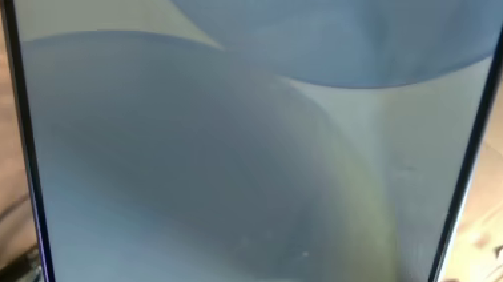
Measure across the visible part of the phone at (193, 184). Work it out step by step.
True size ~ 7.3 cm
Opposite edges: (31, 184), (466, 184)
Apparent size = 466 - 31 = 435 px
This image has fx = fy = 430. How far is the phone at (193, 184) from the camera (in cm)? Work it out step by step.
Depth = focal length * true size / apparent size = 430 * 7.3 / 435 = 7.2 cm
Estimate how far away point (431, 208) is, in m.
0.07
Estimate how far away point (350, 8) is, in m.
0.06
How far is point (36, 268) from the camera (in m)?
0.60
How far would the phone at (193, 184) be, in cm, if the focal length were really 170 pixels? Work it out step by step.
Depth = focal length * true size / apparent size = 170 * 7.3 / 435 = 2.9 cm
